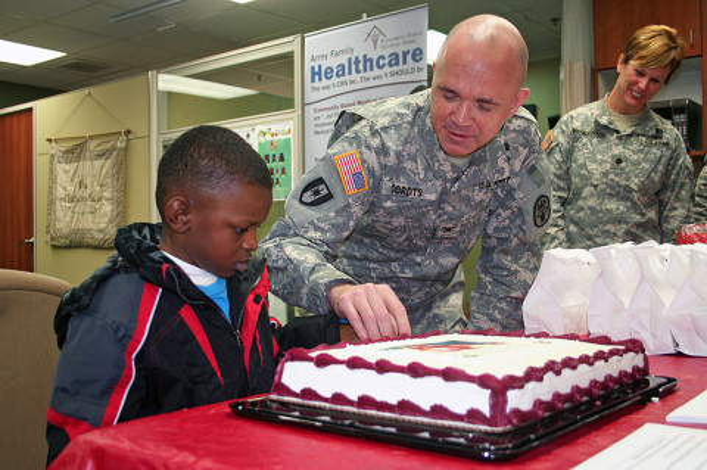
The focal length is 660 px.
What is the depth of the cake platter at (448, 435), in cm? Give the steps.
Edges: (231, 412), (676, 387)
Real span: about 34.0 cm
Span in the image = sqrt((676 - 231)^2 + (412 - 387)^2) = 446 px
Distance from the camera = focal length * real span / span in the image = 660 * 34.0 / 446 = 50.3 cm
